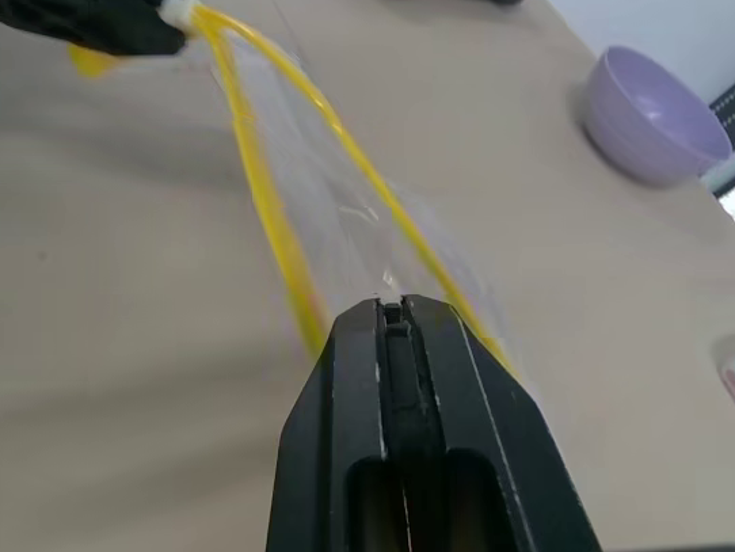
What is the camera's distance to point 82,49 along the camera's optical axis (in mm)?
152

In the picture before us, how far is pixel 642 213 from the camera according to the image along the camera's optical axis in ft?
1.369

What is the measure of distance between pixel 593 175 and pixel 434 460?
39.8cm

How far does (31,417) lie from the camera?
15.6 cm

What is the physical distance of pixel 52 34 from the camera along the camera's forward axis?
0.142 metres

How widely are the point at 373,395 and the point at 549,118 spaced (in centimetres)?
41.3

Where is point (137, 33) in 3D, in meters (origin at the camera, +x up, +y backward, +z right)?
(0.067, -0.143, -0.063)

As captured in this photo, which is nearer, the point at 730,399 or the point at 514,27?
the point at 730,399

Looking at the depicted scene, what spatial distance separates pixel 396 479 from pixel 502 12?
521mm

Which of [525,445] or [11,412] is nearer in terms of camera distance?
[525,445]

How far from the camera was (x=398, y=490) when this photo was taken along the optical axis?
0.062 meters

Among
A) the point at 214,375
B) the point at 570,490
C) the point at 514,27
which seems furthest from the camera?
the point at 514,27

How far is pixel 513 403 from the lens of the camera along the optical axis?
65mm

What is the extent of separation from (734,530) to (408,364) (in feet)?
0.984

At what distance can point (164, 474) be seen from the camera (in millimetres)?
166

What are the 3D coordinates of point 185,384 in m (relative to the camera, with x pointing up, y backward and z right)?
(-0.038, -0.183, -0.063)

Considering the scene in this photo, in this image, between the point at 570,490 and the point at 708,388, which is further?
the point at 708,388

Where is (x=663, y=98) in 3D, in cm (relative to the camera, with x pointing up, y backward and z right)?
(14.4, -44.0, 24.0)

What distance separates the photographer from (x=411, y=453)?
6.2cm

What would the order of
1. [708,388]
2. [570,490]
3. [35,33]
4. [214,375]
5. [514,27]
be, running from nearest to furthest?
[570,490], [35,33], [214,375], [708,388], [514,27]

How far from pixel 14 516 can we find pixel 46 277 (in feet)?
0.252

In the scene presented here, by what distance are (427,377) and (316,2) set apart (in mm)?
341

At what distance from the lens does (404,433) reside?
0.064 meters
